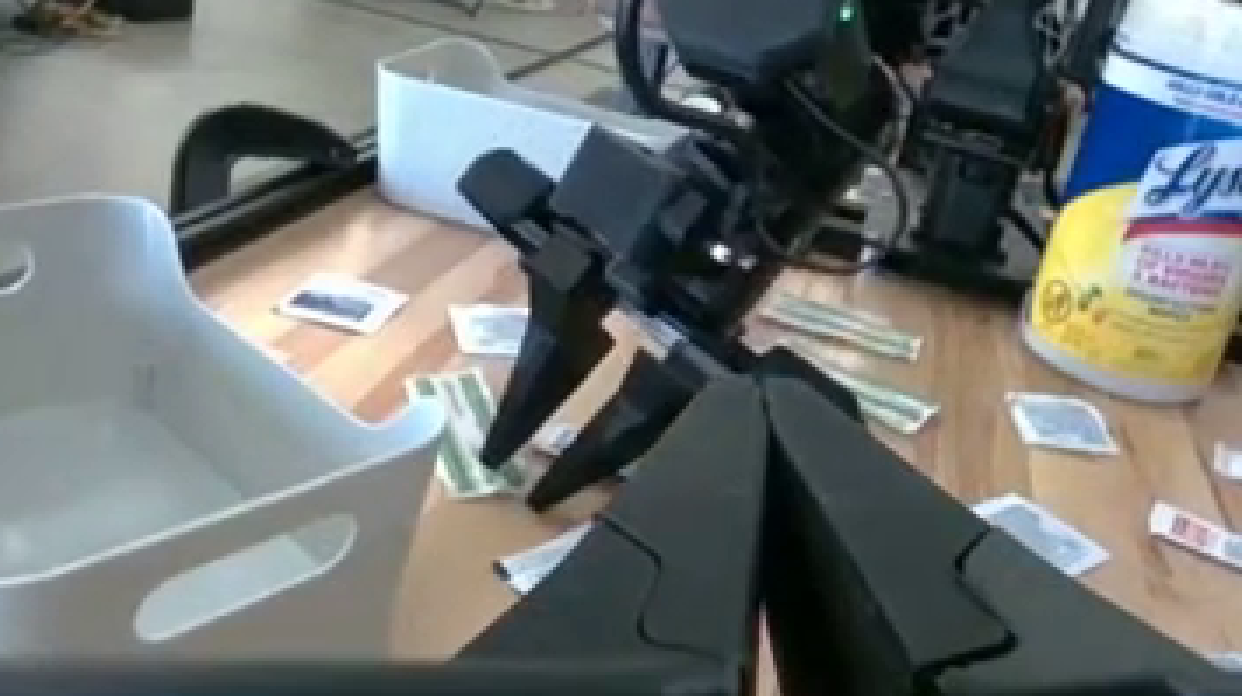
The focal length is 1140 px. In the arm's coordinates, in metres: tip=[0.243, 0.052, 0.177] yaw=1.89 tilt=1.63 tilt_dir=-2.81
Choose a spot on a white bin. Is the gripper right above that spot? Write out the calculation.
White bin: pixel (50, 480)
Going straight down, the gripper lands: below the image
Gap right in the image ≈ -0.191 m
Gap up in the image ≈ 0.243 m
Image right, in the arm's axes = (cos(yaw), sin(yaw)) = (cos(1.89), sin(1.89)) = (-0.314, 0.949)
Image up, in the arm's axes = (-sin(yaw), cos(yaw)) = (-0.949, -0.314)
Move = gap right * image right + gap up * image up = -0.191 * (-0.314, 0.949) + 0.243 * (-0.949, -0.314) = (-0.171, -0.258) m
New position = tip + move = (0.243, 0.052) + (-0.171, -0.258) = (0.072, -0.206) m
Distance to move = sqrt((-0.171)^2 + (-0.258)^2) = 0.310 m
Lined up (within 0.02 m)? 0.310 >= 0.02, so no
